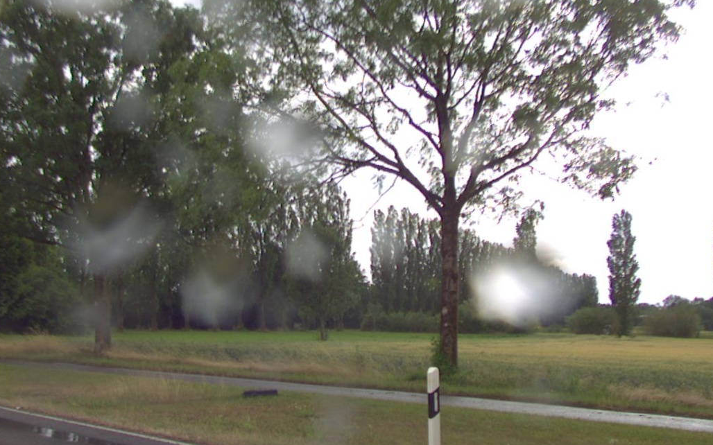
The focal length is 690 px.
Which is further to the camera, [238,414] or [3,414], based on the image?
[238,414]

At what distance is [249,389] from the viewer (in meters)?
16.1

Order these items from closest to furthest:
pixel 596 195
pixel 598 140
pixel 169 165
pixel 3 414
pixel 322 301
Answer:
pixel 3 414
pixel 598 140
pixel 596 195
pixel 169 165
pixel 322 301

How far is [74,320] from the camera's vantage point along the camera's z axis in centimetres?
6734

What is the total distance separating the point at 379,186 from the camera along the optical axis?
19.3 m

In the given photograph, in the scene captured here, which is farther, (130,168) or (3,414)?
(130,168)

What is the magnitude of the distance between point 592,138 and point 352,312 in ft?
145

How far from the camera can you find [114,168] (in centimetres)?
2301

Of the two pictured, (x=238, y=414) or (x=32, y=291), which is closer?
(x=238, y=414)

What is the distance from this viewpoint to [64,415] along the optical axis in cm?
1025

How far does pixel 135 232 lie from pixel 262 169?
11.2m

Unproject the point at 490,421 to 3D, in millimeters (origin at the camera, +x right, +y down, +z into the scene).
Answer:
(2064, 3025, 10857)

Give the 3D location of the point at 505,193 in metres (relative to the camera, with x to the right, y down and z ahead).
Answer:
(4.42, -0.82, 21.71)

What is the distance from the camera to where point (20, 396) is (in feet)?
43.8

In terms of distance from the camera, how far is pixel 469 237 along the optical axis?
74.4ft

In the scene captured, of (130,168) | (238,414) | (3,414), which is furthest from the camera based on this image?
(130,168)

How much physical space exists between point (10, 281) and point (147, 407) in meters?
22.4

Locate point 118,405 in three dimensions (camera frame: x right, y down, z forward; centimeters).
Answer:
(-441, 328, 1221)

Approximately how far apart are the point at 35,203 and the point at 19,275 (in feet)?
19.0

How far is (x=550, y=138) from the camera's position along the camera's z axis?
54.6 feet

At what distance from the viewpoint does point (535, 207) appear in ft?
72.3

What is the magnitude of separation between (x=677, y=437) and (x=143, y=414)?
26.5ft

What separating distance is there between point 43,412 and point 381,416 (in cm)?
550
